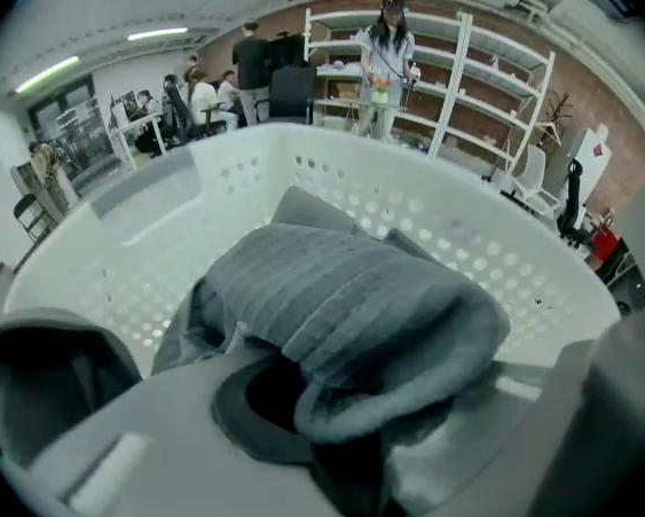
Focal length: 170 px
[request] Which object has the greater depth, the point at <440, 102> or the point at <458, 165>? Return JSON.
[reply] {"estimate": "point at <458, 165>"}
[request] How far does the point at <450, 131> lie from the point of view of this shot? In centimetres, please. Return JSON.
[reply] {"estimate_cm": 148}
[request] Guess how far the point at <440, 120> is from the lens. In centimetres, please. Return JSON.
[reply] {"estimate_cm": 143}
